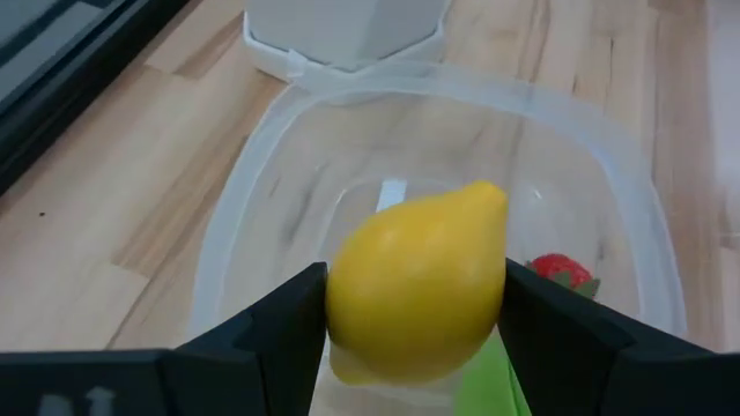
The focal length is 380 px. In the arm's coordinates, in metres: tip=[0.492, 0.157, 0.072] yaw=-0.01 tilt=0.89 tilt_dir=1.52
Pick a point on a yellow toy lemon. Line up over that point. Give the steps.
Yellow toy lemon: pixel (419, 281)
Where the gripper would land: (408, 277)
Error right in the image ≈ -0.001 m
Error up in the image ≈ -0.011 m
Image right, in the arm's axes = (cos(yaw), sin(yaw)) = (cos(-0.01), sin(-0.01)) = (1.000, -0.010)
Image up, in the arm's axes = (-sin(yaw), cos(yaw)) = (0.010, 1.000)
Move = error right × image right + error up × image up = -0.001 × (1.000, -0.010) + (-0.011) × (0.010, 1.000) = (-0.001, -0.011) m
Goal = tip + move = (0.492, 0.157) + (-0.001, -0.011) = (0.491, 0.146) m
Length of the move = √((-0.001)² + (-0.011)²) = 0.011 m
Lined up before moving (within 0.02 m)? 0.011 < 0.02, so yes
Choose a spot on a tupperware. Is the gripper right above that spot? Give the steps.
Tupperware: pixel (630, 220)
Where the gripper would land: (408, 277)
Error right in the image ≈ 0.099 m
Error up in the image ≈ 0.037 m
Image right, in the arm's axes = (cos(yaw), sin(yaw)) = (cos(-0.01), sin(-0.01)) = (1.000, -0.010)
Image up, in the arm's axes = (-sin(yaw), cos(yaw)) = (0.010, 1.000)
Move = error right × image right + error up × image up = 0.099 × (1.000, -0.010) + 0.037 × (0.010, 1.000) = (0.099, 0.036) m
Goal = tip + move = (0.492, 0.157) + (0.099, 0.036) = (0.591, 0.193) m
Length of the move = √(0.099² + 0.036²) = 0.105 m
Lined up (within 0.02 m)? 0.105 ≥ 0.02, so no
